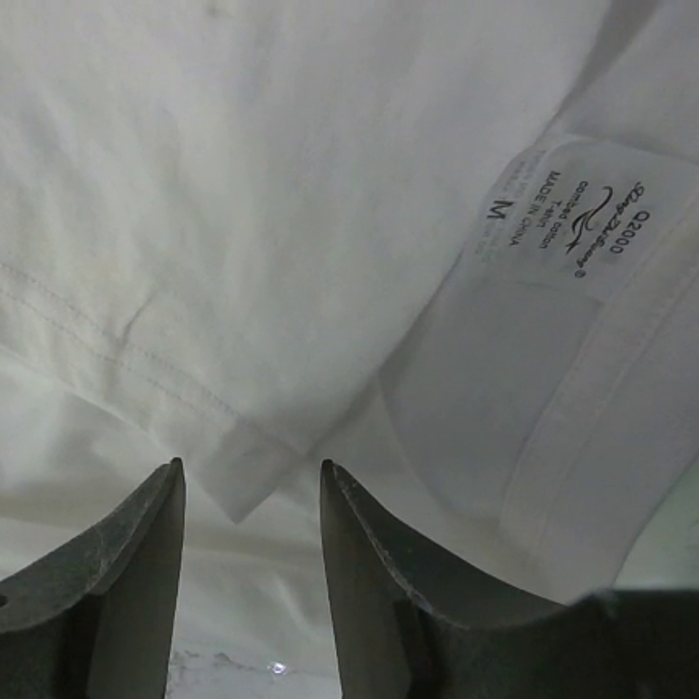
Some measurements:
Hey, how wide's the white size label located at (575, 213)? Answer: 3.0 cm
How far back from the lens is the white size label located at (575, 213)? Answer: 11.5 cm
